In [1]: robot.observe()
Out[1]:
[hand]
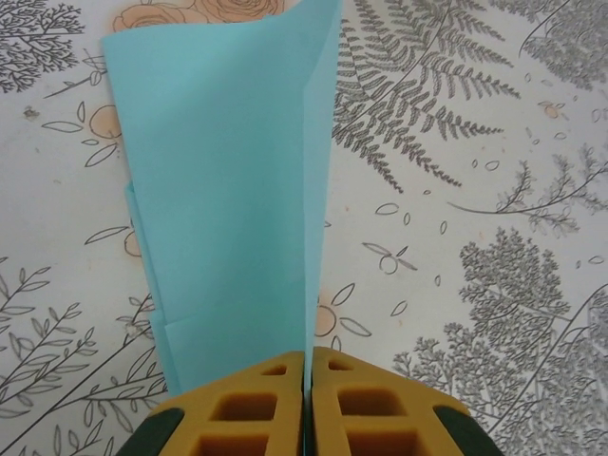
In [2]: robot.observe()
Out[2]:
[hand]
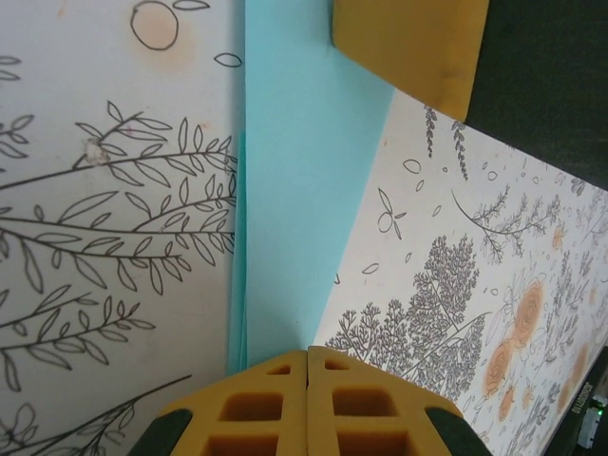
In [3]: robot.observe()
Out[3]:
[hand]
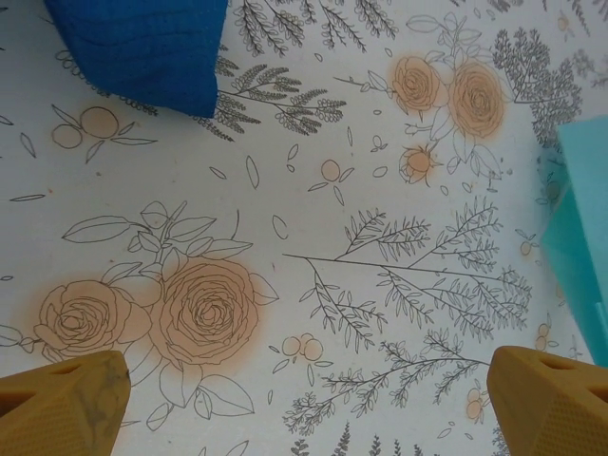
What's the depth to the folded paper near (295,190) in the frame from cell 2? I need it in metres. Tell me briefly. Around 0.090 m.
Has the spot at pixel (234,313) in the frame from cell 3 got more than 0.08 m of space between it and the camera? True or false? True
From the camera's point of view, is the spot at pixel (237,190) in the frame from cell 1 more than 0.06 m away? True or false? True
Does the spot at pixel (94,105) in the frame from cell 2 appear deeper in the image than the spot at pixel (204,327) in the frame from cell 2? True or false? False
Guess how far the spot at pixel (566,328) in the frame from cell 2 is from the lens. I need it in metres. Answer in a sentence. It's about 0.285 m away.
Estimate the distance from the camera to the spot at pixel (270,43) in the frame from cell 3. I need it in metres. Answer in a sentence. I'd say 0.151 m.
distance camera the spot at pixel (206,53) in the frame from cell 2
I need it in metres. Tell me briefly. Looks like 0.072 m.
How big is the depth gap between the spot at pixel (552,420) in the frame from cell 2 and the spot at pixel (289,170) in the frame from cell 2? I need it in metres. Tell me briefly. Estimated 0.218 m.
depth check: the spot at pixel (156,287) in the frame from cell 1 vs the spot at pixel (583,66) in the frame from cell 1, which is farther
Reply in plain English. The spot at pixel (583,66) in the frame from cell 1, by depth.
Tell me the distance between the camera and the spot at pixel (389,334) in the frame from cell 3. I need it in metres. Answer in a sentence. It's roughly 0.176 m from the lens.
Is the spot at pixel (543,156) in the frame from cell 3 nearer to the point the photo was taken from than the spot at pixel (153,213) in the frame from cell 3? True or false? False
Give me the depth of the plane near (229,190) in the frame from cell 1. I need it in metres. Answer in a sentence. It's about 0.116 m away.
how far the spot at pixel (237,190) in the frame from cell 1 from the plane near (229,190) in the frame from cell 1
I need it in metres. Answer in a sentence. It's about 0.002 m.
